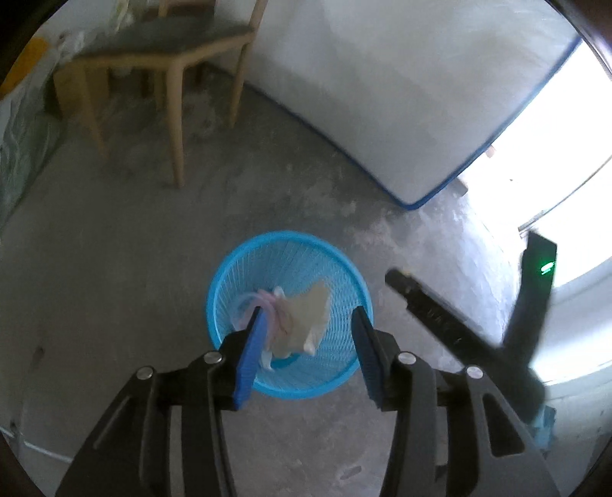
<question>Is the mattress at (402, 77) at less than 120 centimetres from the camera?</question>
<answer>yes</answer>
<question>Is pixel (480, 165) at less than 300 centimetres from the camera?</question>
<answer>yes</answer>
<question>Is pixel (139, 239) at less than 20 centimetres from the camera?</question>
<answer>no</answer>
<question>Is pixel (145, 133) at less than 40 centimetres from the camera?</question>
<answer>no</answer>
<question>Is pixel (342, 267) at less than 30 centimetres from the camera?</question>
<answer>no</answer>
